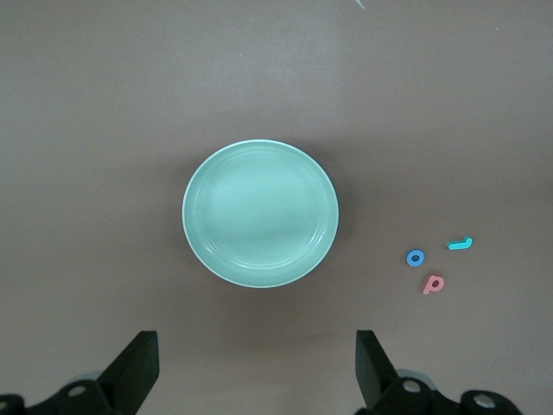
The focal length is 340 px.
Let me know the depth of the green plate. Measure in centimeters. A rough figure will do. Spell it out.
Answer:
Forty-four centimetres.
Before I do anything, I need to know how wide the green plate is. Measure in centimeters. A rough figure will do. Spell it out.
Answer:
Twenty centimetres.
